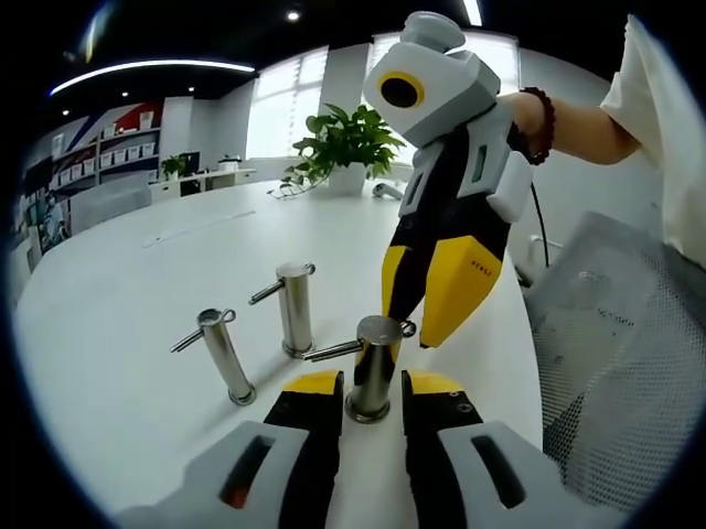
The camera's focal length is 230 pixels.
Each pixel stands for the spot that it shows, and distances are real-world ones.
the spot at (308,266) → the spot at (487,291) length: 0.101 meters
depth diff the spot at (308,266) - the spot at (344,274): -0.131 meters
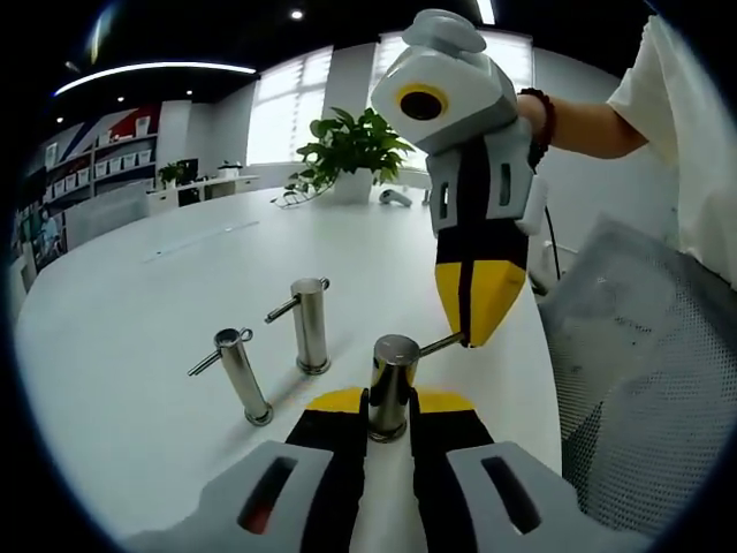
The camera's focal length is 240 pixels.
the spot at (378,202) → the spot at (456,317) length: 0.837 meters
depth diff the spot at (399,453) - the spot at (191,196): -2.458 meters
